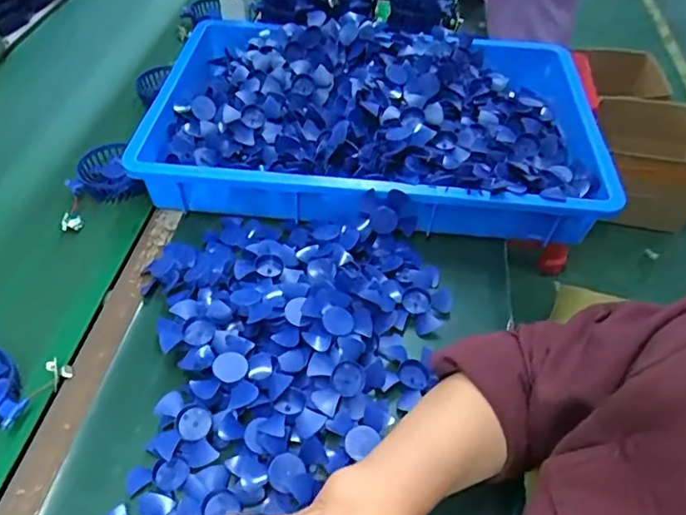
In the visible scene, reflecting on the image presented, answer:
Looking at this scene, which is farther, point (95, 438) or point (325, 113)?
point (325, 113)

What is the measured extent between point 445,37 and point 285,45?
26.4 cm

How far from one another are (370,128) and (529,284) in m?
0.943

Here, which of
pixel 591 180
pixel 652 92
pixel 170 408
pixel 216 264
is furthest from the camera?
pixel 652 92

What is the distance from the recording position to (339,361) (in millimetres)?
489

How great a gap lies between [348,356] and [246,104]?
369 mm

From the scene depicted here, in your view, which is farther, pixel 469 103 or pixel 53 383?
pixel 469 103

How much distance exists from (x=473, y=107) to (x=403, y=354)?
0.395 meters

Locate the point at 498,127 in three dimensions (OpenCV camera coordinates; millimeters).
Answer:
(200, -167, 707)

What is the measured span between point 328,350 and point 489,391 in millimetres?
160

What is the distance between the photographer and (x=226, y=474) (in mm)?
438

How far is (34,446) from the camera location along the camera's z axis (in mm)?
461

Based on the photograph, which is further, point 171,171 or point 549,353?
point 171,171

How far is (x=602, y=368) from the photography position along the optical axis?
0.322 meters

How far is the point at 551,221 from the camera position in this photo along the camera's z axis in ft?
2.014

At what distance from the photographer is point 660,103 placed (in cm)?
176.6

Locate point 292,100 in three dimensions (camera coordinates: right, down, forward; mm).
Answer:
(-67, -206, 706)

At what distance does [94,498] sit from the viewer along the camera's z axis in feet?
1.402

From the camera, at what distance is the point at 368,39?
82.4 centimetres

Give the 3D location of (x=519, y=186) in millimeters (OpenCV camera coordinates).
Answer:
(196, -78, 607)

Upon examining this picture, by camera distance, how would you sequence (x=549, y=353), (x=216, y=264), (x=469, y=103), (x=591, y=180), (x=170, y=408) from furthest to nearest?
(x=469, y=103)
(x=591, y=180)
(x=216, y=264)
(x=170, y=408)
(x=549, y=353)

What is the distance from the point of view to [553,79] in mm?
825

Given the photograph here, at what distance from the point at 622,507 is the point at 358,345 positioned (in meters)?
0.273
